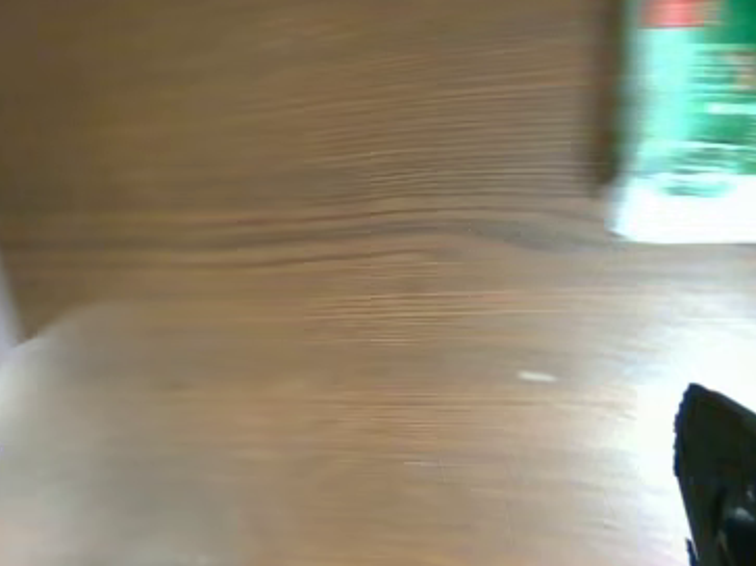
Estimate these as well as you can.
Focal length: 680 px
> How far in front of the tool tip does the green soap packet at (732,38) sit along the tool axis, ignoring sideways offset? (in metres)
0.139 metres
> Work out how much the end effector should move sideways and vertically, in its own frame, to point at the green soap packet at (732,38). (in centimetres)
right: 13.4 centimetres; up: 2.8 centimetres
